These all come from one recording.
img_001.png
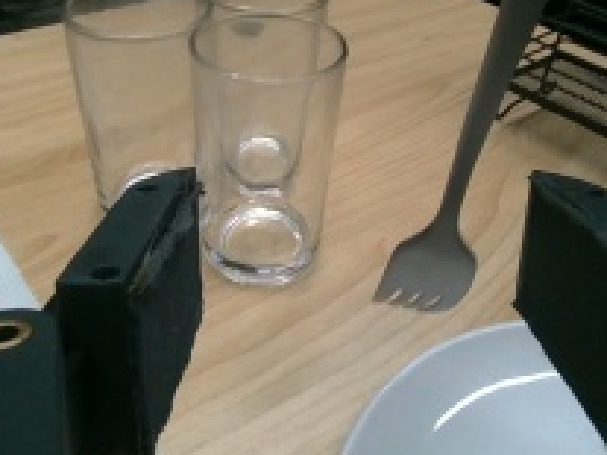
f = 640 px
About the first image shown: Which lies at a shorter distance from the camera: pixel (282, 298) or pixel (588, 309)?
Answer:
Pixel (588, 309).
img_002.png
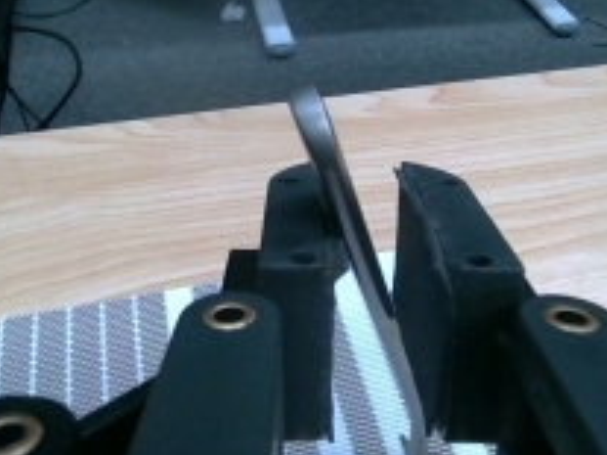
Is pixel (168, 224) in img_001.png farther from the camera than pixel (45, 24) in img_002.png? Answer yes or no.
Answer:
No.
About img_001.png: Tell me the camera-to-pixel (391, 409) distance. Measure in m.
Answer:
0.228 m.
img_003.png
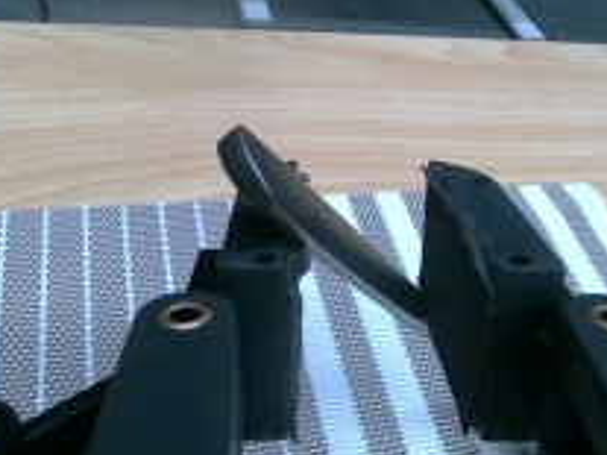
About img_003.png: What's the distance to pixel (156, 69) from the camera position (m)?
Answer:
0.278 m.
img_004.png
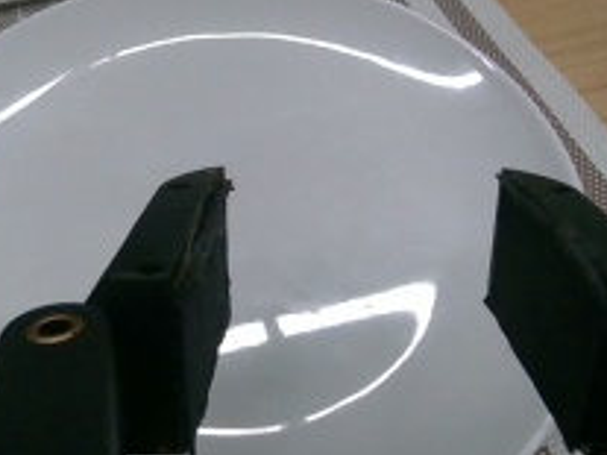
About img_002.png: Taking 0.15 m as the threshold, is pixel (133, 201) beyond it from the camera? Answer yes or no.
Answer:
Yes.
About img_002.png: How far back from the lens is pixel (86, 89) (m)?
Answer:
1.345 m.
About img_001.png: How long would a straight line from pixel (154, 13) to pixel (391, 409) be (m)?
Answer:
0.199 m.
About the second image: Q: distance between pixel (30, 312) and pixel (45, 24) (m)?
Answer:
1.450 m.
